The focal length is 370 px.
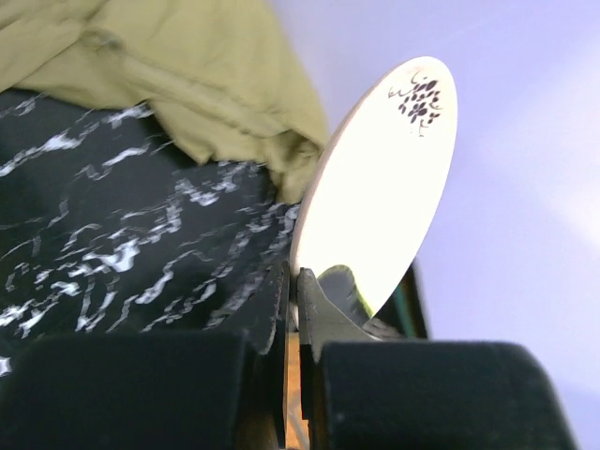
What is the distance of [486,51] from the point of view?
0.509m

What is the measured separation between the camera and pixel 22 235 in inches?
12.16

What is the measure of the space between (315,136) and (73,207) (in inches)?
15.95

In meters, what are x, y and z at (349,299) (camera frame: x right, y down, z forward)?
(0.027, 0.040, 0.204)

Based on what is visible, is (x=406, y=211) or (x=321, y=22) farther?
(x=321, y=22)

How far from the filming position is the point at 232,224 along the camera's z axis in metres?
0.543

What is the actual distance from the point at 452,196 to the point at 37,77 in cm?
59.5

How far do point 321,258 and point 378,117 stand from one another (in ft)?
0.227

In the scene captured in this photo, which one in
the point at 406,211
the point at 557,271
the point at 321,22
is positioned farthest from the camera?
the point at 557,271

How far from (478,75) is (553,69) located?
93 mm

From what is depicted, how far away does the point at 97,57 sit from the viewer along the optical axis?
1.208 ft

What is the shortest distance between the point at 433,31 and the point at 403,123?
43.3 centimetres

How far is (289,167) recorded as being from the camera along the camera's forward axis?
65.1 cm

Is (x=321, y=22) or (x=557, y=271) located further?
(x=557, y=271)

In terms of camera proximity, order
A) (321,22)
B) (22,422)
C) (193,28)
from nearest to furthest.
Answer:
1. (22,422)
2. (193,28)
3. (321,22)

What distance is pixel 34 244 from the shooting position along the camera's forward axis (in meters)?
0.315

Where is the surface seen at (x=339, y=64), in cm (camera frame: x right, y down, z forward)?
(6.3, -26.7, 59.3)

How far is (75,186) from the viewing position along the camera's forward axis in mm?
351

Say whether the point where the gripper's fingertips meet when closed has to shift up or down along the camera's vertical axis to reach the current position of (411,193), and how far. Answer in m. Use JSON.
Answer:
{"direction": "up", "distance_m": 0.039}

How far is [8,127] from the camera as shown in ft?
1.014

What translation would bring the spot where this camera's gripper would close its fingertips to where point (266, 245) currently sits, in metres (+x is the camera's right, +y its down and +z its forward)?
(-0.056, 0.009, 0.463)

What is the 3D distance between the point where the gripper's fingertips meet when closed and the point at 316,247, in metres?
0.020

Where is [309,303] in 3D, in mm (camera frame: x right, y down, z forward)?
(2, 21, 101)

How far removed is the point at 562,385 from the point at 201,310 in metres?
0.474

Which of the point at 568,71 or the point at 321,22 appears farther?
the point at 321,22

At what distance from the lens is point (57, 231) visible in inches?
13.09

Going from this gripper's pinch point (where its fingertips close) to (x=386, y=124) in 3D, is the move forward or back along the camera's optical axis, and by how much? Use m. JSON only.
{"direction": "forward", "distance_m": 0.023}
